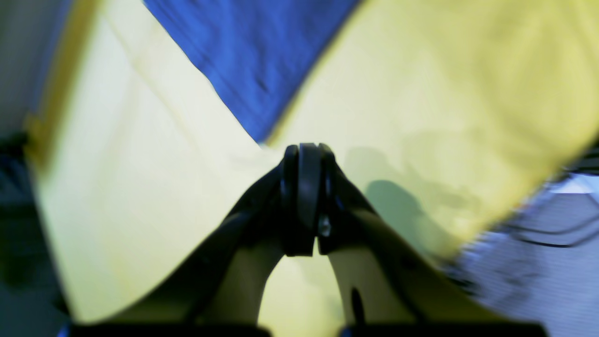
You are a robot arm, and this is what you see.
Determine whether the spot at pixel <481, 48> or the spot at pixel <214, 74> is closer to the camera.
spot at pixel <481, 48>
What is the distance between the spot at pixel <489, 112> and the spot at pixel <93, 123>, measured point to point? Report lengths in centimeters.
56.9
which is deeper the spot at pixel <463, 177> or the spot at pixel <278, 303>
spot at pixel <278, 303>
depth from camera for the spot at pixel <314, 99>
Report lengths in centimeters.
20.2
